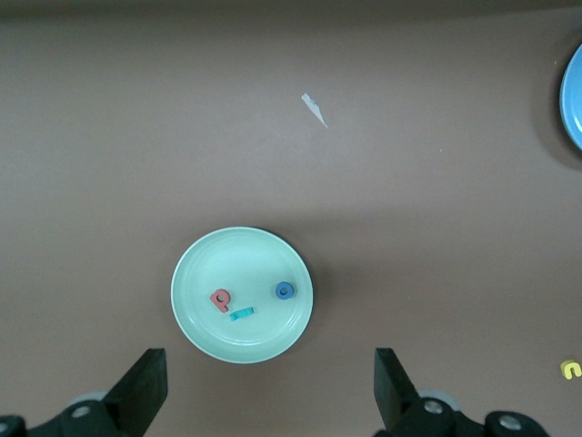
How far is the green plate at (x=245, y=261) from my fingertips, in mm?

344 millimeters.

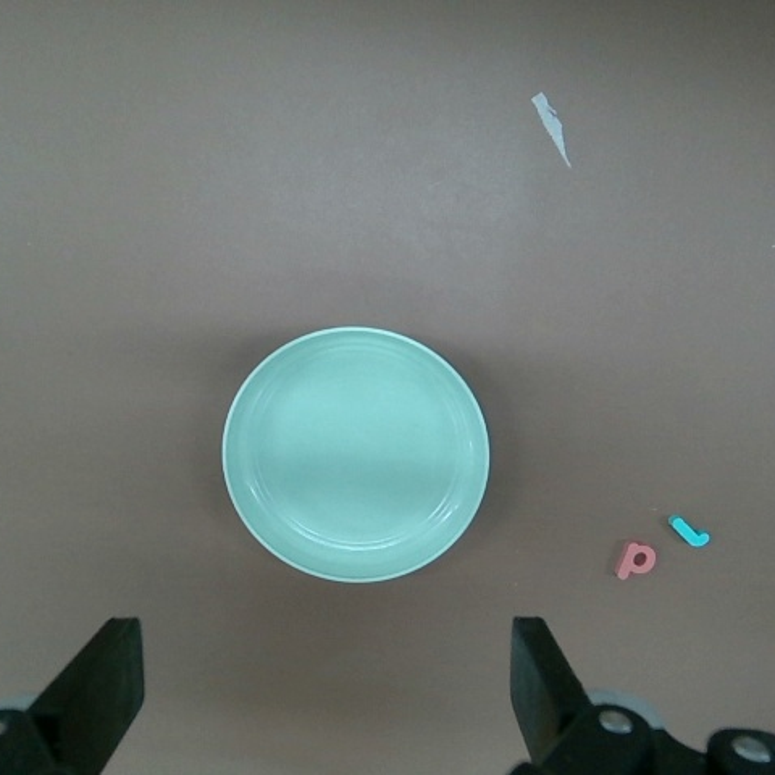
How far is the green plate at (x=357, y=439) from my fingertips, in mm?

319 millimeters.

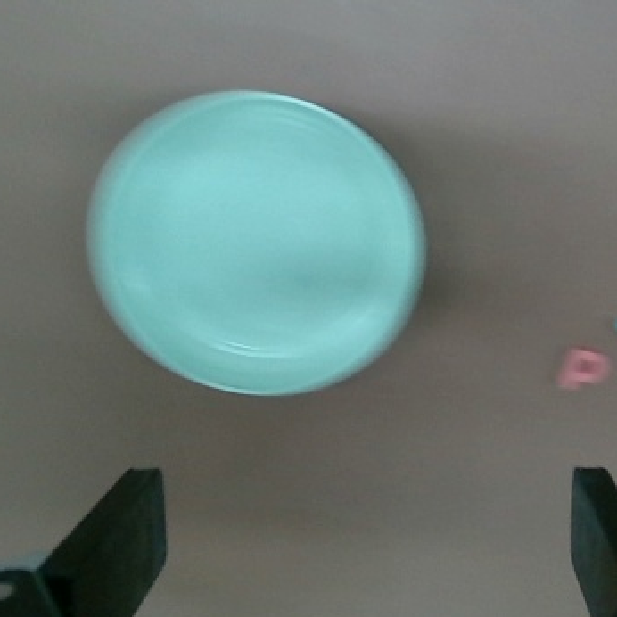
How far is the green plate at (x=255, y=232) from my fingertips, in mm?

304 millimeters.

